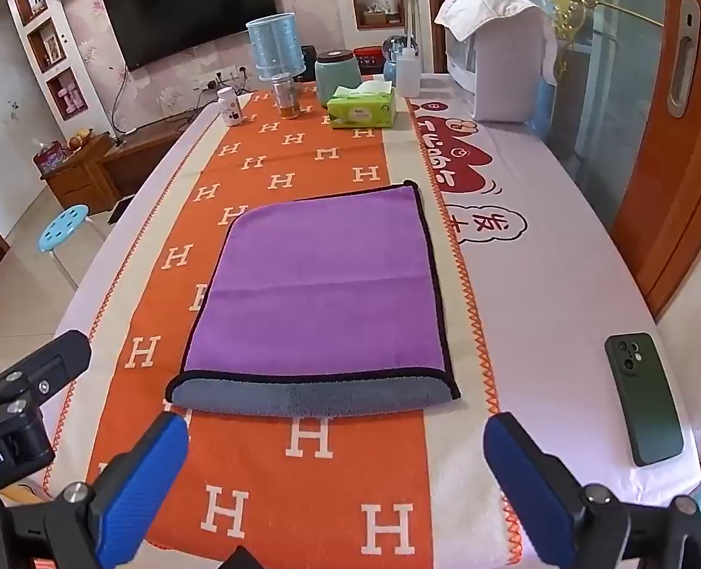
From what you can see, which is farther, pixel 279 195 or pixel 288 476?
pixel 279 195

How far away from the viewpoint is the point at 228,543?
0.831 ft

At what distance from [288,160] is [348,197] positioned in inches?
7.79

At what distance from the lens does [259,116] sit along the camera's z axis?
87.3cm

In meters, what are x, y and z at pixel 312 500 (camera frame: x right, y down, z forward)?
(-0.032, 0.188, 0.279)

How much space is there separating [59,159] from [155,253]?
237.6 cm

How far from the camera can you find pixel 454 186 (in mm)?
561

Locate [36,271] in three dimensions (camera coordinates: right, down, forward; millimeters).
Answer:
(-2286, -146, 1954)

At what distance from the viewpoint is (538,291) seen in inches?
15.95

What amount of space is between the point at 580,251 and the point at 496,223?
130 mm

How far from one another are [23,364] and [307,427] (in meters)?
0.272

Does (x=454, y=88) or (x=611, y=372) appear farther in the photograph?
(x=454, y=88)

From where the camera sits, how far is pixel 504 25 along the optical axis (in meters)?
0.521

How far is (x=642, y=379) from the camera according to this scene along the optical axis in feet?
0.967

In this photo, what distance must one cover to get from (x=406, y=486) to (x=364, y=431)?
0.066 meters

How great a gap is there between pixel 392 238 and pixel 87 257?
88.20 inches

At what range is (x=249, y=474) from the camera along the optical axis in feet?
0.981

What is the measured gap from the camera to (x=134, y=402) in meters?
0.360

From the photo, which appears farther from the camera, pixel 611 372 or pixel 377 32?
pixel 377 32

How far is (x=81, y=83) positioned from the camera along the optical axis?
72.48 inches

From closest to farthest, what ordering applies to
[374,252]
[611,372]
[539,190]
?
1. [611,372]
2. [374,252]
3. [539,190]

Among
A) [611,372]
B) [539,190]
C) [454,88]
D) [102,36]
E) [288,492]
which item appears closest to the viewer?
[288,492]

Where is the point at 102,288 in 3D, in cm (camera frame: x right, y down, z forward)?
(-40.8, -0.1, 50.6)
